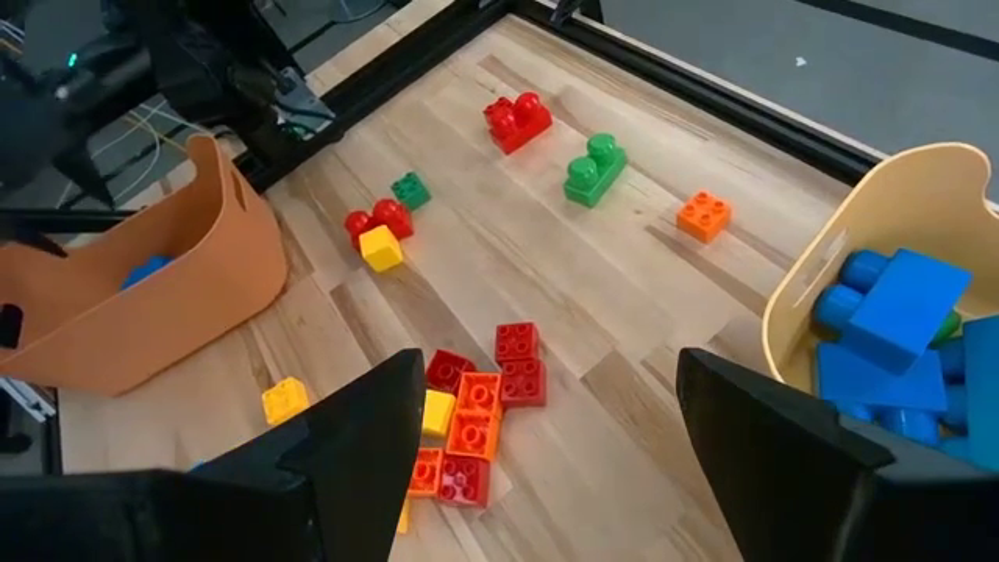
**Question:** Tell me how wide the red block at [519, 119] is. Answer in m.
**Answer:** 0.061 metres.

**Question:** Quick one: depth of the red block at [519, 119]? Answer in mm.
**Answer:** 545 millimetres.

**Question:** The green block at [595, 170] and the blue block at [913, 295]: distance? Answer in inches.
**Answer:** 10.1 inches.

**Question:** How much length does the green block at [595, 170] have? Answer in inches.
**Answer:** 2.6 inches.

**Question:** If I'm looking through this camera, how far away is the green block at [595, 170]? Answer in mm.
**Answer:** 464 millimetres.

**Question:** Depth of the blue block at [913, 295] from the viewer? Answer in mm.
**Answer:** 292 millimetres.

